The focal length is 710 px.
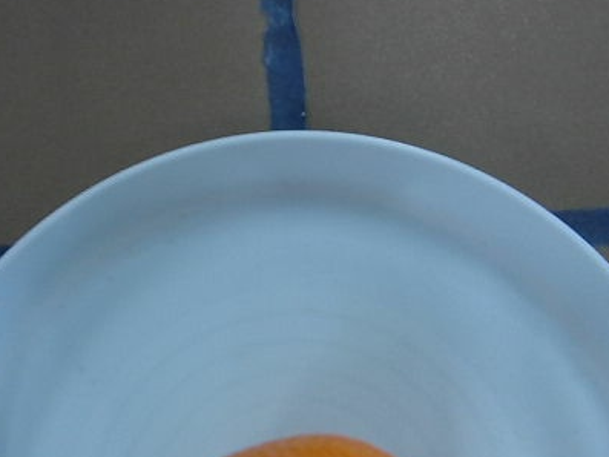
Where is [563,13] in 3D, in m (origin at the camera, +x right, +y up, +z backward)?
(0.073, 0.061, -0.206)

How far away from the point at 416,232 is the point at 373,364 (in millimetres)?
37

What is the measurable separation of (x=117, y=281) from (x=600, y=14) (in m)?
0.154

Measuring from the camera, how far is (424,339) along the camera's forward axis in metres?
0.191

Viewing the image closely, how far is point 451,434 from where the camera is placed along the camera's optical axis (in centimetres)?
19.0

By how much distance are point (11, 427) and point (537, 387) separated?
0.137 metres

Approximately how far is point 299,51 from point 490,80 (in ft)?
0.177

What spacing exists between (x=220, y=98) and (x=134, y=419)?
9.0 centimetres

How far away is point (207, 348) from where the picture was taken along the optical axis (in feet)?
0.616

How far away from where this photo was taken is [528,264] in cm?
18.6

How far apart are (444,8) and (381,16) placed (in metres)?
0.018

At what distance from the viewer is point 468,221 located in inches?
7.28

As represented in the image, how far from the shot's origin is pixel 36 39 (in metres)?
0.193

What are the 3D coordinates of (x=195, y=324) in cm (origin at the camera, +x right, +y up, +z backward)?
(-2.9, -2.6, -18.8)

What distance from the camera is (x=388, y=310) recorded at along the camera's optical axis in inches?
7.52

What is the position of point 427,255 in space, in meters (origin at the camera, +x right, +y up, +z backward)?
(0.032, -0.007, -0.190)

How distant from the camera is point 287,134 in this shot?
177 mm

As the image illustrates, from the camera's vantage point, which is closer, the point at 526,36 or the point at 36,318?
the point at 36,318

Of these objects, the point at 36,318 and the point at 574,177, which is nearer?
the point at 36,318

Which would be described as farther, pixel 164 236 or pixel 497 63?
pixel 497 63

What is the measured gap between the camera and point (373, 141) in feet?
0.579
